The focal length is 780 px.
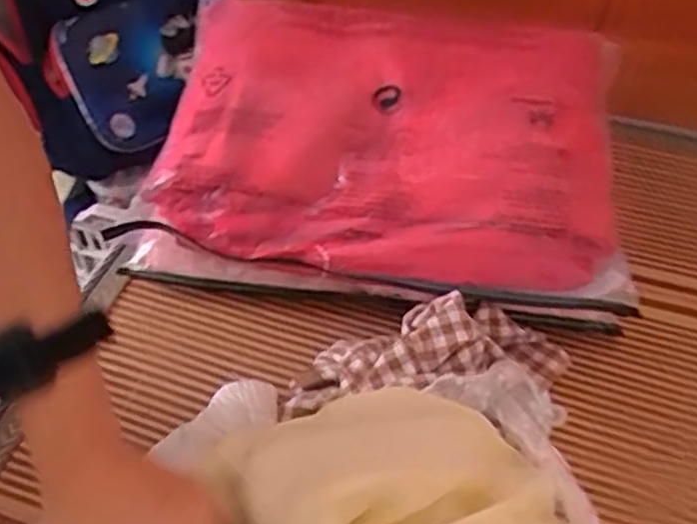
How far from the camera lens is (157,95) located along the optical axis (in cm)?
101.4

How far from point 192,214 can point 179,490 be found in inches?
12.90

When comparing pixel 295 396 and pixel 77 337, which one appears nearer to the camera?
pixel 77 337

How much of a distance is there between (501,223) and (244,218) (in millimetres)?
221

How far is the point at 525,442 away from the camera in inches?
22.35

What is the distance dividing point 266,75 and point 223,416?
1.066 ft

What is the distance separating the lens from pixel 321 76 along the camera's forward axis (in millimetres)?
740

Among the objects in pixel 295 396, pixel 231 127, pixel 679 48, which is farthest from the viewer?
pixel 679 48

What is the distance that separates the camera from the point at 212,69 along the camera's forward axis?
0.741 metres

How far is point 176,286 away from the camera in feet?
2.405

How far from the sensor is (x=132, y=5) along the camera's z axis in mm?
979

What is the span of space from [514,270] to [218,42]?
0.370 meters

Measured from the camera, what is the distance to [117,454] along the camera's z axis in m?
0.395

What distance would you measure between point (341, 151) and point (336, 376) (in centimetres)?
21.0

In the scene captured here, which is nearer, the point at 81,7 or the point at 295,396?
the point at 295,396

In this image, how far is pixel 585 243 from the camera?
637 mm

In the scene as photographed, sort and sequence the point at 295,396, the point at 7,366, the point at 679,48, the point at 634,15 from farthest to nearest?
the point at 634,15 > the point at 679,48 > the point at 295,396 > the point at 7,366

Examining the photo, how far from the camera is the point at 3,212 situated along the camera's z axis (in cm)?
37.1

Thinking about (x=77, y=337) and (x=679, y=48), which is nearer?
(x=77, y=337)

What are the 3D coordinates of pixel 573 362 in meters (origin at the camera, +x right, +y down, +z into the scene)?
(0.208, 0.093, 0.716)

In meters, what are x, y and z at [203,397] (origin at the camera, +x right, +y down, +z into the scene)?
(-0.143, 0.133, 0.761)

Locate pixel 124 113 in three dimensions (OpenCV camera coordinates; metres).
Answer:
(-0.280, -0.185, 0.973)

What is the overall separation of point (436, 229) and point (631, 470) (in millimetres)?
327
